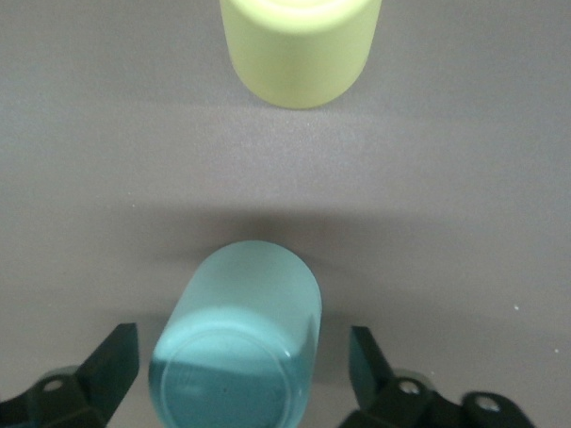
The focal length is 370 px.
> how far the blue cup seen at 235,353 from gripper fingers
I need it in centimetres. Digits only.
4.7
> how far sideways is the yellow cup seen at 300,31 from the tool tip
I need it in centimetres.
right 2.0
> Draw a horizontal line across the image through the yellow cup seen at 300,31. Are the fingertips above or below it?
below
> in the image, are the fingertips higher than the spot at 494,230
no
